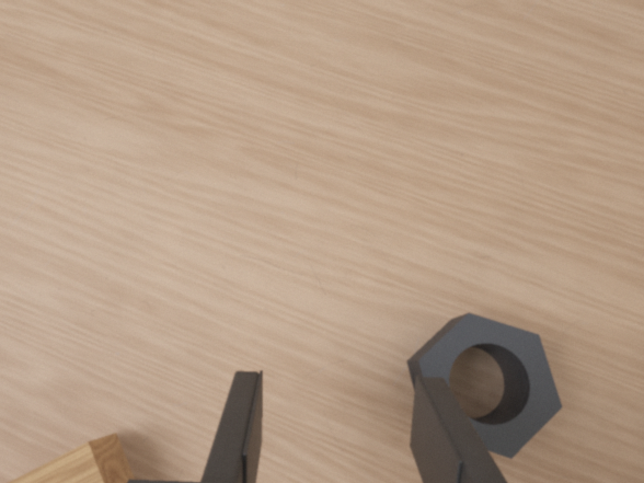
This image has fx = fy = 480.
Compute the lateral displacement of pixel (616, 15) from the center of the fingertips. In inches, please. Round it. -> Roughly 5 inches right.
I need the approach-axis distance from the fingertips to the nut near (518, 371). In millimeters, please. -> Estimated 33 millimeters.
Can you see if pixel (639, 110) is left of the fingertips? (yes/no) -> no
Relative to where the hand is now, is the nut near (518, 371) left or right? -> Right for the nut near (518, 371).
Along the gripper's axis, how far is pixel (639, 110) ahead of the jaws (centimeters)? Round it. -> Pixel (639, 110) is 9 centimeters ahead.
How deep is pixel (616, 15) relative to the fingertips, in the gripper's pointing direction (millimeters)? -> Still 107 millimeters.
